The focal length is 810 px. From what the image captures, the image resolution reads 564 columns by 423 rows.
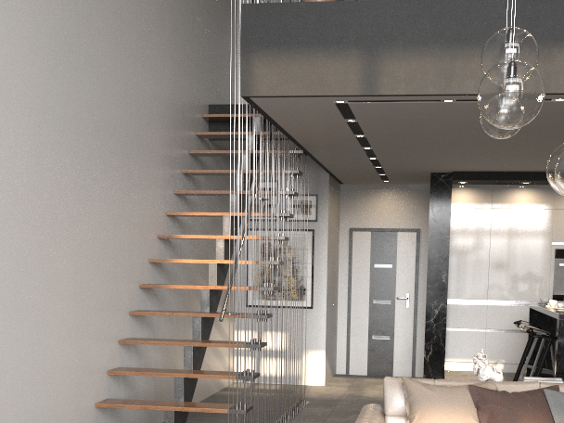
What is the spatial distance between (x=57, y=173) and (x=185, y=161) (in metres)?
2.85

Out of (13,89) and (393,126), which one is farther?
(393,126)

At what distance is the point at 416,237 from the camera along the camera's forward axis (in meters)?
11.2

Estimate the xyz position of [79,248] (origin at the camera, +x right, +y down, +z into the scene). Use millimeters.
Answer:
(-1452, 270, 5953)

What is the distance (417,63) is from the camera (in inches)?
220

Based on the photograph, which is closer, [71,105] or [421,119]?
[71,105]

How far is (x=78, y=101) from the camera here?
6051 mm

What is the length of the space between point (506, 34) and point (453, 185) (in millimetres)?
7030

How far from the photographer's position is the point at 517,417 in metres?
4.52

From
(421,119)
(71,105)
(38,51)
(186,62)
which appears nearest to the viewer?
(38,51)

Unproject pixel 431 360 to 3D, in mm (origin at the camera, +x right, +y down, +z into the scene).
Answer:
(1826, 1790, 9708)

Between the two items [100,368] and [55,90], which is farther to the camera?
[100,368]

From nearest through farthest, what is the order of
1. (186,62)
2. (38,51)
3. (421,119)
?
(38,51) < (421,119) < (186,62)

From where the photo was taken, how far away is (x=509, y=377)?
9439mm

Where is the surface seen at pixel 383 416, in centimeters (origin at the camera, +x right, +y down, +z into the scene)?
(64, 129, 501)

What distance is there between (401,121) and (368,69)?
100 cm

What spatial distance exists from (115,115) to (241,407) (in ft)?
8.24

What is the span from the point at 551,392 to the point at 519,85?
242cm

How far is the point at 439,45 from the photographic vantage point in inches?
219

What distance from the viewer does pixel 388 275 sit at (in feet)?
36.9

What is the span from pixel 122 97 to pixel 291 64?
176 cm

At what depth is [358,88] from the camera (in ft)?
18.5

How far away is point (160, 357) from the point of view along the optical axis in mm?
7591
